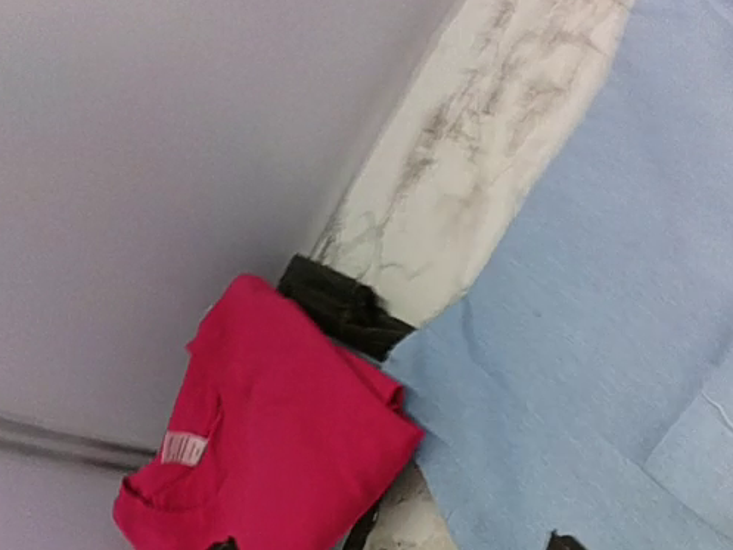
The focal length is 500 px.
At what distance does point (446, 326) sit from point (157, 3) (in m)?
0.34

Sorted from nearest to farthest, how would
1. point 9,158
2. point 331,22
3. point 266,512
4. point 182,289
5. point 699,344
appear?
point 699,344
point 266,512
point 9,158
point 331,22
point 182,289

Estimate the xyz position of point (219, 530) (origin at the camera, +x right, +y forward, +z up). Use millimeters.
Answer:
(-110, 320, -184)

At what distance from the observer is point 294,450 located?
0.922 ft

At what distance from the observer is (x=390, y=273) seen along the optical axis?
1.254ft

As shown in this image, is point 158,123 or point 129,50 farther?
point 158,123

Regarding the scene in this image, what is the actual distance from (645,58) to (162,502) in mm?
478

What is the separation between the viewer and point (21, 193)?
351 millimetres

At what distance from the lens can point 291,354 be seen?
0.31 m

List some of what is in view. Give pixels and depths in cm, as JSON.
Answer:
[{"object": "dark garment", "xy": [351, 307], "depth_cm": 36.2}, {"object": "pink T-shirt", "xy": [278, 448], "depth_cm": 29.2}]

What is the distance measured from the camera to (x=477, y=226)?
0.33m

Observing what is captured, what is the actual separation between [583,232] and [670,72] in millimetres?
117

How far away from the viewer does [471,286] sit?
12.38 inches

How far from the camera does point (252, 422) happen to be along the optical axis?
0.33 metres

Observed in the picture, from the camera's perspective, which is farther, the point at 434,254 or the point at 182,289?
the point at 182,289

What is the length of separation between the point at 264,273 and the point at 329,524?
0.29 meters

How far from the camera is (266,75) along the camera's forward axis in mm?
415

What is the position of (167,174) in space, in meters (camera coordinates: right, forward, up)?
(-0.175, 0.411, 0.090)
